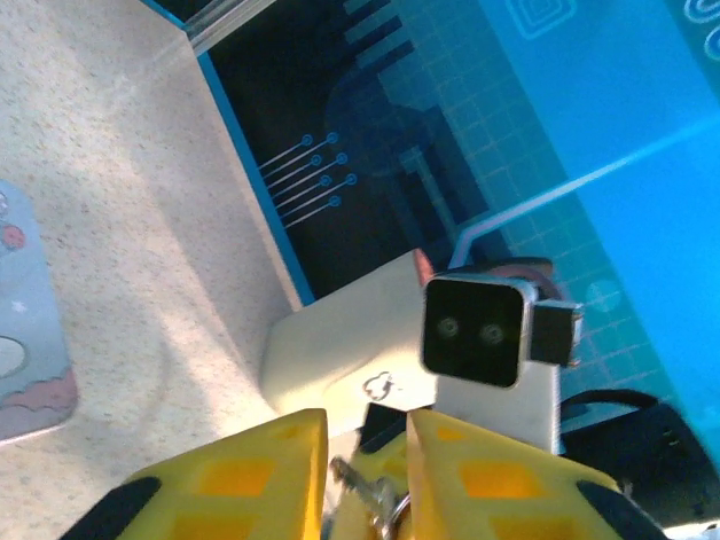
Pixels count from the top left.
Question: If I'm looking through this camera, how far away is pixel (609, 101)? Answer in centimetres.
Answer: Approximately 59.3 cm

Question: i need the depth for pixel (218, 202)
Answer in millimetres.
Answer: Approximately 567 mm

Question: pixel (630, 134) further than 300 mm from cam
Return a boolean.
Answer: True

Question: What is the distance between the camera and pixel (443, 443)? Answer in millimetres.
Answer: Approximately 74 mm

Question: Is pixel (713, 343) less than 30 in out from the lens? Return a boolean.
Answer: True

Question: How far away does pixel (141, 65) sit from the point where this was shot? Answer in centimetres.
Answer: Approximately 54.3 cm

